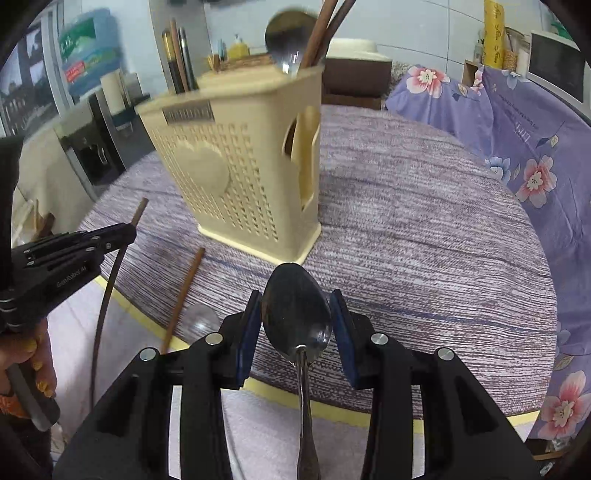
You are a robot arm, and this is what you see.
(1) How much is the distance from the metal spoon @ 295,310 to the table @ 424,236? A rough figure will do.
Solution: 7 in
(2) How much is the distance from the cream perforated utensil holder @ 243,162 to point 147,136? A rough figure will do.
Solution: 40 in
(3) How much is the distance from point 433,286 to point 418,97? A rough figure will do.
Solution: 24 in
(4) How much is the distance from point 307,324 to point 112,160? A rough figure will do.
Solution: 40 in
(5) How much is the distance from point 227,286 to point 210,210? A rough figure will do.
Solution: 3 in
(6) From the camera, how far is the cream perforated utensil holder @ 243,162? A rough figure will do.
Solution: 5 in
